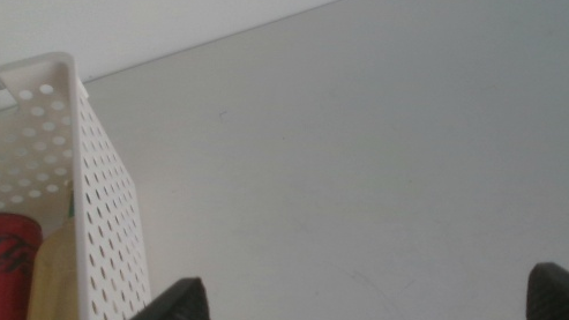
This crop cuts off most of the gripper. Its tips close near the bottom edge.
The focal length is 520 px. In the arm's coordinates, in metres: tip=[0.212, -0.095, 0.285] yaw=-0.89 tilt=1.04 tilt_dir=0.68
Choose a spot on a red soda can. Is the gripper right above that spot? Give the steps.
Red soda can: pixel (8, 290)
Going straight down, the gripper lands: below the picture
Offset right in the picture ≈ -0.252 m
Offset up in the picture ≈ 0.119 m
Picture right, in the arm's axes = (cos(yaw), sin(yaw)) = (cos(-0.89), sin(-0.89)) = (0.629, -0.777)
Picture up, in the arm's axes = (-sin(yaw), cos(yaw)) = (0.777, 0.629)
Move = offset right · picture right + offset up · picture up = -0.252 · (0.629, -0.777) + 0.119 · (0.777, 0.629) = (-0.066, 0.271) m
Goal = tip + move = (0.212, -0.095) + (-0.066, 0.271) = (0.146, 0.176) m
Length of the move = √((-0.066)² + 0.271²) = 0.279 m
Lined up (within 0.02 m)? 0.279 ≥ 0.02, so no
